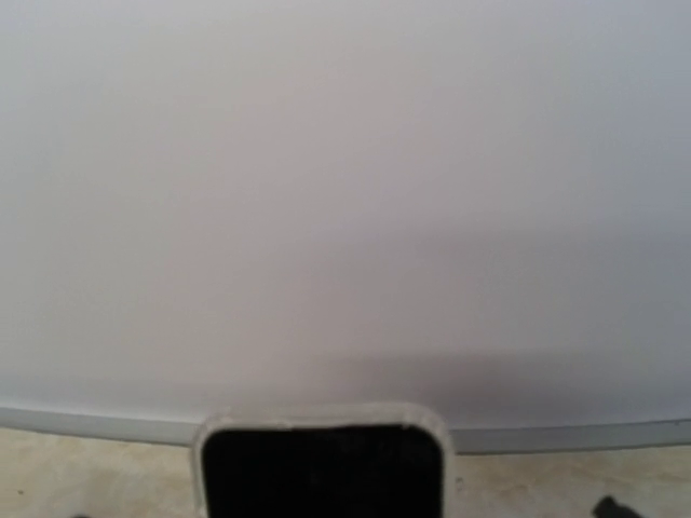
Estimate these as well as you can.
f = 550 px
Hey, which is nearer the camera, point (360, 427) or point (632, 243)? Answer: Point (360, 427), it seems.
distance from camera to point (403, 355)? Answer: Its depth is about 0.342 m.
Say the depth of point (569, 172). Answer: Roughly 0.271 m.
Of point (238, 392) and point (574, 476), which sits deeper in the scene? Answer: That would be point (238, 392).
